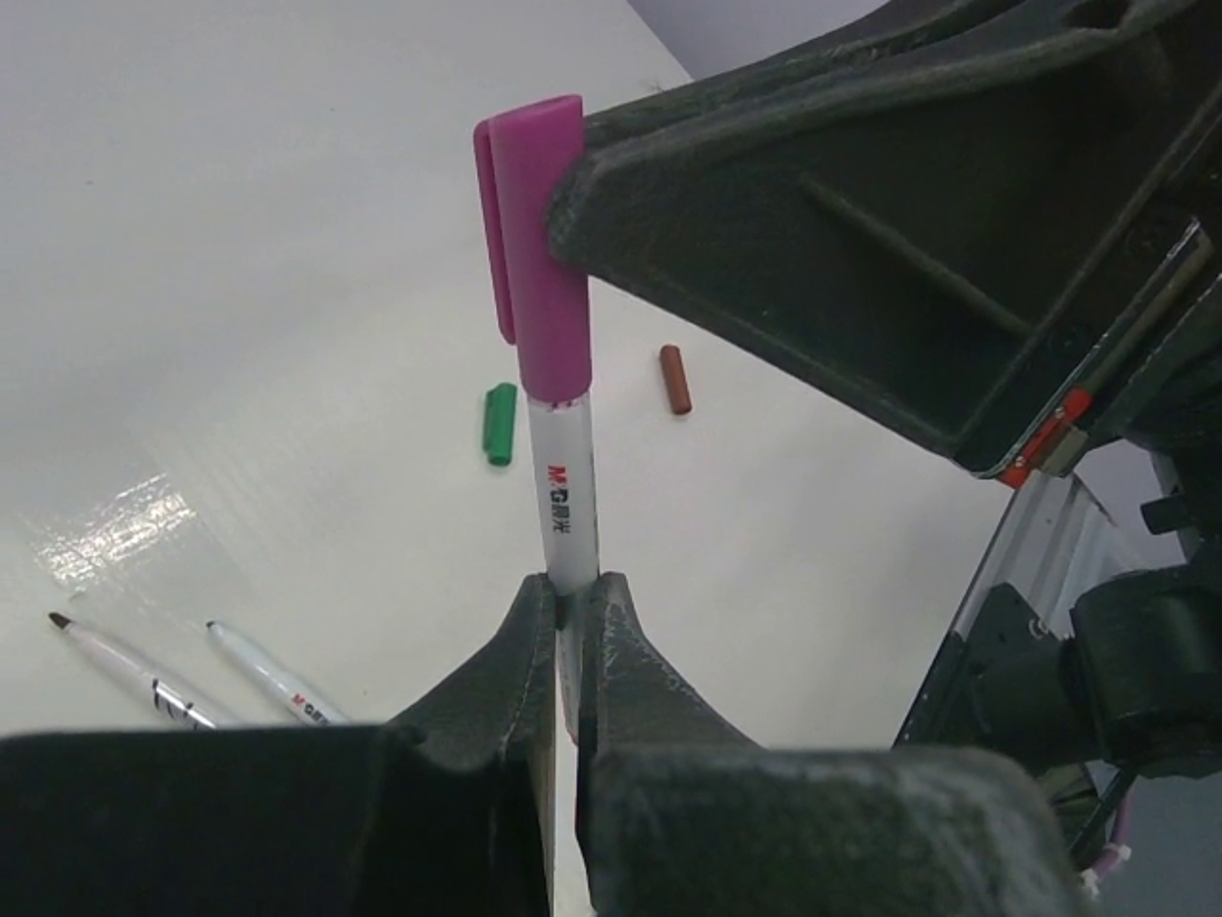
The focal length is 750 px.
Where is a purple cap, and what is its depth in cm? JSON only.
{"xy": [527, 148], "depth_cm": 9.0}
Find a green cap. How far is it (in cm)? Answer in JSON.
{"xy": [503, 400], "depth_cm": 35.5}
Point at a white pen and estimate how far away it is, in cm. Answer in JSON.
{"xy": [281, 686], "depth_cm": 25.2}
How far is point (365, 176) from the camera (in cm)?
38.6
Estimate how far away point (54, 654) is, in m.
0.229
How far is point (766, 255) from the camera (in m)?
0.103
